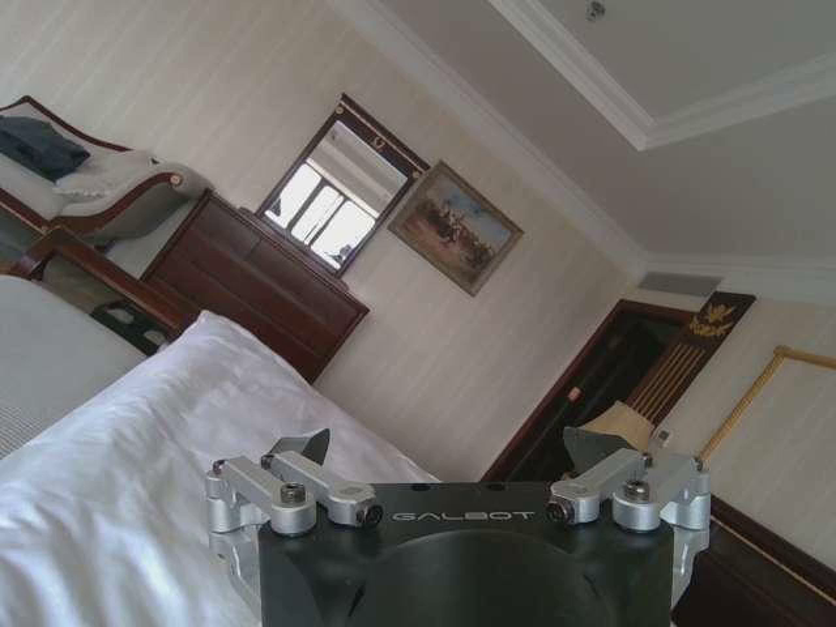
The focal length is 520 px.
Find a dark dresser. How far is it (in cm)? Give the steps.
Location: (225, 264)
Opposite edges: (177, 231), (337, 349)
Apparent size = √((337 − 177)² + (349 − 231)²) = 199 px
Real size ≈ 112.7 cm
Distance = focal length × real size ÷ apparent size = 520 × 112.7 ÷ 199 = 294.5 cm
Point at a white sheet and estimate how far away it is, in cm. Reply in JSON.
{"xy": [102, 525], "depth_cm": 55.7}
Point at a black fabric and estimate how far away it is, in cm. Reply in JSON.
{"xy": [30, 143], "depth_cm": 257.5}
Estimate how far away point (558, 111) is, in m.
3.053
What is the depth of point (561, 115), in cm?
306.0
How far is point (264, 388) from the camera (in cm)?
132.9
